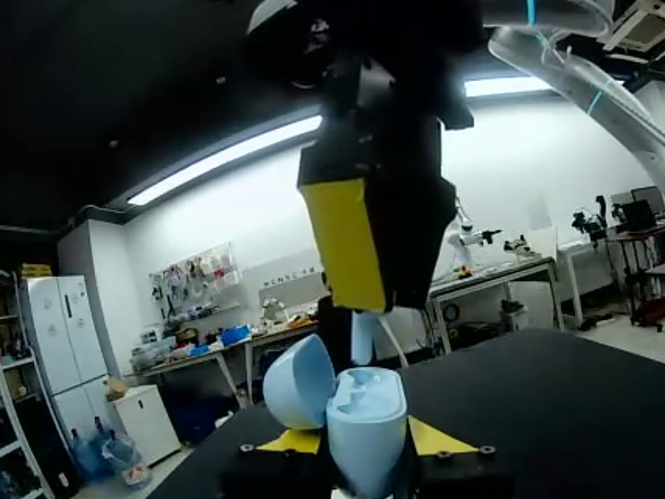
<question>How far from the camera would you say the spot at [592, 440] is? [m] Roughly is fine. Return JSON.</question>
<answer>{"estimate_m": 0.2}</answer>
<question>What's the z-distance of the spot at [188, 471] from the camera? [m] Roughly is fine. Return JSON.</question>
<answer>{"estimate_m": 0.4}</answer>
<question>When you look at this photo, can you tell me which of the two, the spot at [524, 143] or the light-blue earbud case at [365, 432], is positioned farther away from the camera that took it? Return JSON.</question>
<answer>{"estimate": "spot at [524, 143]"}</answer>
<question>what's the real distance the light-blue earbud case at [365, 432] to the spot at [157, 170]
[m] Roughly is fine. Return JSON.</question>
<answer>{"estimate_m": 3.7}</answer>
